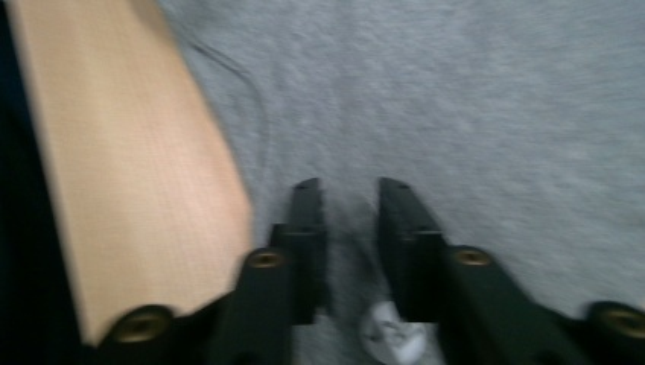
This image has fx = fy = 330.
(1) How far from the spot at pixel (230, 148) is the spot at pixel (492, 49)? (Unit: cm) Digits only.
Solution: 10.3
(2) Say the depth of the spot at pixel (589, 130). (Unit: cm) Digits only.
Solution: 10.8
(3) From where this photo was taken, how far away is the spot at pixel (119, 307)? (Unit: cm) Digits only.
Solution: 11.2
